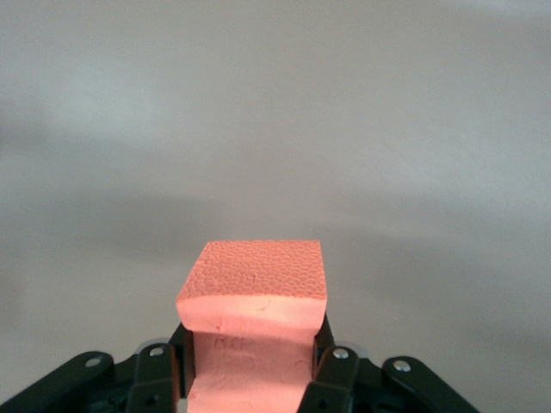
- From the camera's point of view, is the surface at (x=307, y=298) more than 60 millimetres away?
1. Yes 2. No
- 1
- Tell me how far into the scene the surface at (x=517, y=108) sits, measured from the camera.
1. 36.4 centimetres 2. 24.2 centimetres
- 1
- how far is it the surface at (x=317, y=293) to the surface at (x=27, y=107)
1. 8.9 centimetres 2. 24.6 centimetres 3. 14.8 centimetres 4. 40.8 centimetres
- 4
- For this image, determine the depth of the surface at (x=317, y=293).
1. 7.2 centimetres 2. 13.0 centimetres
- 2
